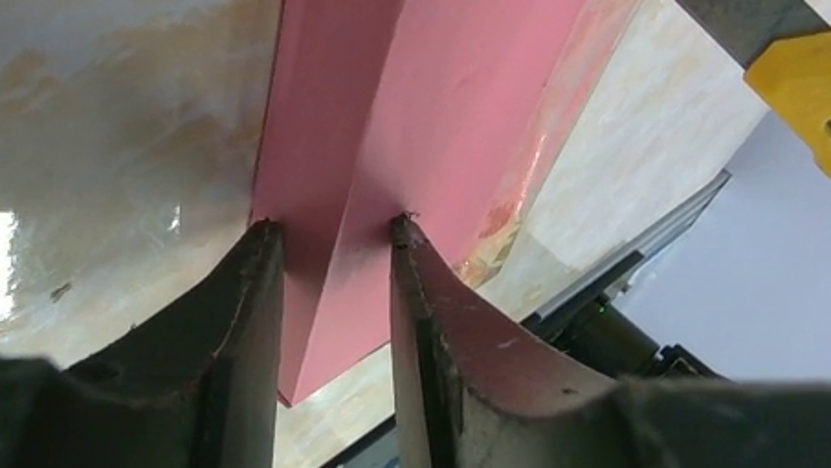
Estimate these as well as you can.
> After a top-bottom mirror of this image, would the grey blade sit in the left or right half?
right
> Which direction in the picture, left or right, would the grey blade travel if it were pushed directly toward the gripper?
left
